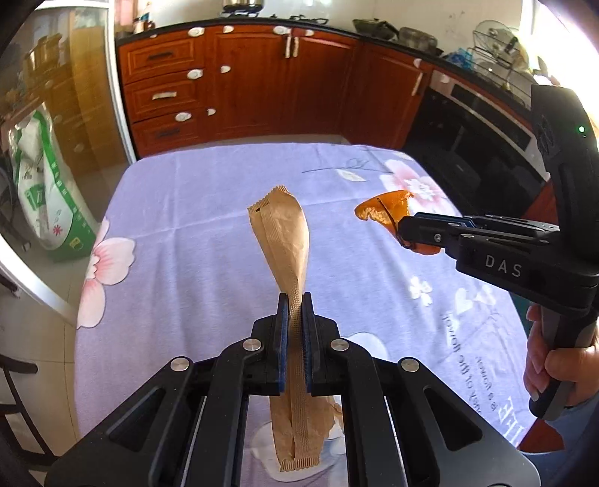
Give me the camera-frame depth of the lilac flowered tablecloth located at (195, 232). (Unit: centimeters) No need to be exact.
Estimated at 25 centimeters.

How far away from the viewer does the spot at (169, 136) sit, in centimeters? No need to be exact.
I'd estimate 98 centimeters.

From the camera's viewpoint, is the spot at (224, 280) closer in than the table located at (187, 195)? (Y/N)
Y

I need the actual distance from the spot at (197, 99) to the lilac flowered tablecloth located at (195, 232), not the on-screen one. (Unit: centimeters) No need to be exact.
101 centimeters

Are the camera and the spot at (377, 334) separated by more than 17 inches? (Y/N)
N

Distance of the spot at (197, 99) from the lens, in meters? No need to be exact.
I'd estimate 0.89 meters.

